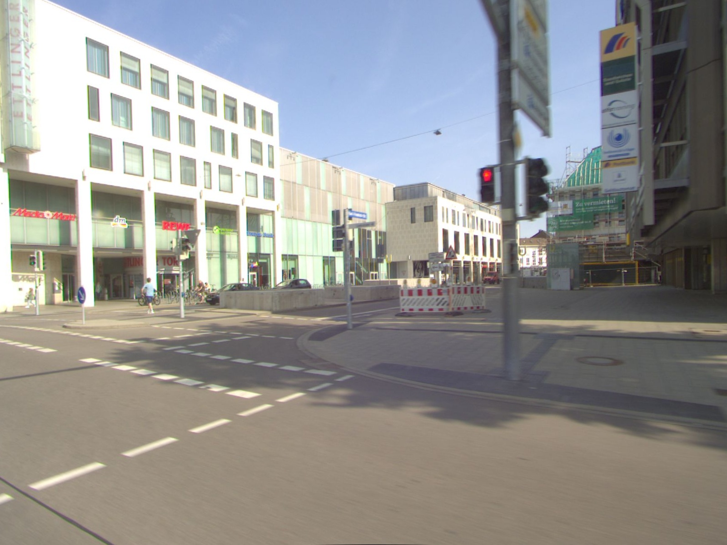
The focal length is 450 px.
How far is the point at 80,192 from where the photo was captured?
112ft

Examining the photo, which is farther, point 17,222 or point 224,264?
point 224,264

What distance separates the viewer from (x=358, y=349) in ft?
33.1

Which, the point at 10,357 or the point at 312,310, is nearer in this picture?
the point at 10,357

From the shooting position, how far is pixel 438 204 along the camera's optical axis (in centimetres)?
7261

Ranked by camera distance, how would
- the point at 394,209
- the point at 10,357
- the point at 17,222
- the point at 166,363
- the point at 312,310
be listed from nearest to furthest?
1. the point at 166,363
2. the point at 10,357
3. the point at 312,310
4. the point at 17,222
5. the point at 394,209

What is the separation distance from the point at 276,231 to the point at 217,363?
43385mm

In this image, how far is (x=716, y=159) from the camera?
12.5m

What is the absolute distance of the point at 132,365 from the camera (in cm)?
856

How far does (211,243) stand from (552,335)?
42266 mm

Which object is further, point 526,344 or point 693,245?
point 693,245

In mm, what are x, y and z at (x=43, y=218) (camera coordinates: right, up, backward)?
(-24601, 3967, -34914)

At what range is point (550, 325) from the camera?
41.6ft

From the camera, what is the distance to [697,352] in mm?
8252

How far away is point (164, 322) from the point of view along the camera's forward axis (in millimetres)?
16830

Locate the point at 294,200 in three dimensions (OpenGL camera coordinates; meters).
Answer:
(-9.03, 8.97, -58.51)

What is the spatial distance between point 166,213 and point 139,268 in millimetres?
6231

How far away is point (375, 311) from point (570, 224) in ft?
161

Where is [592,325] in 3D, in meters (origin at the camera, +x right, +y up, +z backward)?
(6.42, -1.44, -12.34)

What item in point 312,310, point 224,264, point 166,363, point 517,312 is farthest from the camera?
point 224,264

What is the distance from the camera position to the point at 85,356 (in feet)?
31.3

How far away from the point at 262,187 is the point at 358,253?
79.4ft

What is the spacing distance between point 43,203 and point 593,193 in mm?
61551
